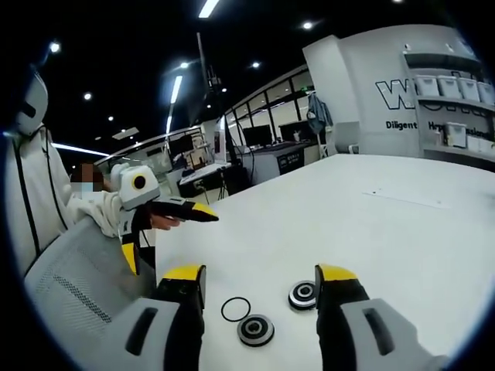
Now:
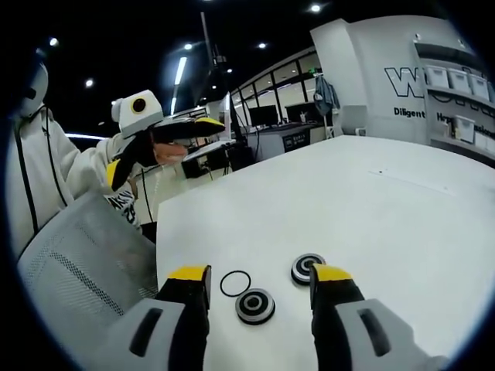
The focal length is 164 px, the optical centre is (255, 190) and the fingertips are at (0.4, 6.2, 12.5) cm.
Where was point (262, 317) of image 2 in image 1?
[262, 340]
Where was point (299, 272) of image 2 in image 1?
[296, 298]
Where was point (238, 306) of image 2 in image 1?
[240, 330]
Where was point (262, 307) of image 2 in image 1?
[262, 331]
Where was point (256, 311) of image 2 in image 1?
[257, 335]
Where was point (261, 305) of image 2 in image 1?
[261, 329]
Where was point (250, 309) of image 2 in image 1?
[251, 333]
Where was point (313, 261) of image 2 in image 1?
[309, 288]
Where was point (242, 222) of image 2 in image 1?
[240, 250]
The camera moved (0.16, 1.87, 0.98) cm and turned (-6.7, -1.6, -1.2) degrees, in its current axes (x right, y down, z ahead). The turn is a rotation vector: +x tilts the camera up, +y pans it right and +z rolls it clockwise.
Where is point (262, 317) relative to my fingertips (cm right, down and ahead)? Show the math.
Match in image 1: (262, 340)
Lens distortion: too large to triangulate
Depth by eye ≈ 12.6 cm
Right of the camera ≈ 0.6 cm
Down from the camera ≈ 12.7 cm
From the fingertips = (right, down, depth) − fingertips = (0.6, 12.7, 12.6) − (0.4, 6.2, 12.5) = (0.2, 6.5, 0.1) cm
Between the fingers? no
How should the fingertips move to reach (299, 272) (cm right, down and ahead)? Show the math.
Match in image 1: (296, 298)
Lens distortion: too large to triangulate
Depth by eye ≈ 16.8 cm
Right of the camera ≈ 5.1 cm
Down from the camera ≈ 9.6 cm
From the fingertips = (right, down, depth) − fingertips = (5.1, 9.6, 16.8) − (0.4, 6.2, 12.5) = (4.7, 3.4, 4.3) cm
Between the fingers? no
